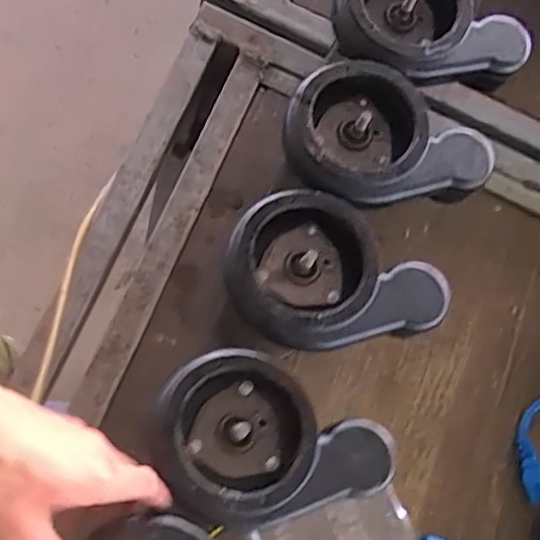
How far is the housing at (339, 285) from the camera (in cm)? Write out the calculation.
Endpoints: (224, 280), (446, 280)
Physical size ~ 17.1 cm
Size in the image = 446 - 224 = 222 px
Focal length ~ 600 px
Distance = focal length * physical size / size in the image = 600 * 17.1 / 222 = 46.2 cm
